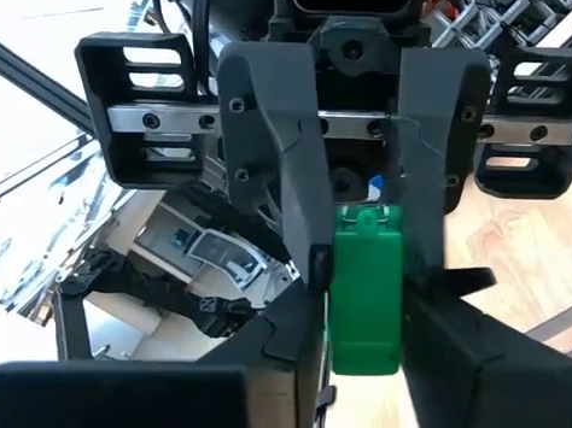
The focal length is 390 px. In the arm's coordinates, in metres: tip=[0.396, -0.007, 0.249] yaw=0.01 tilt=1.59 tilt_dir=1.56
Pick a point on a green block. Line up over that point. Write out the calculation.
Green block: at (366, 283)
Where the gripper would land: (355, 280)
Offset right in the image ≈ 0.008 m
Offset up in the image ≈ -0.019 m
Image right, in the arm's axes = (cos(yaw), sin(yaw)) = (cos(0.01), sin(0.01)) = (1.000, 0.010)
Image up, in the arm's axes = (-sin(yaw), cos(yaw)) = (-0.010, 1.000)
Move = offset right × image right + offset up × image up = 0.008 × (1.000, 0.010) + (-0.019) × (-0.010, 1.000) = (0.008, -0.019) m
New position = tip + move = (0.396, -0.007) + (0.008, -0.019) = (0.404, -0.026) m
Length of the move = √(0.008² + (-0.019)²) = 0.021 m
Lined up before moving (within 0.02 m)? 0.021 ≥ 0.02, so no
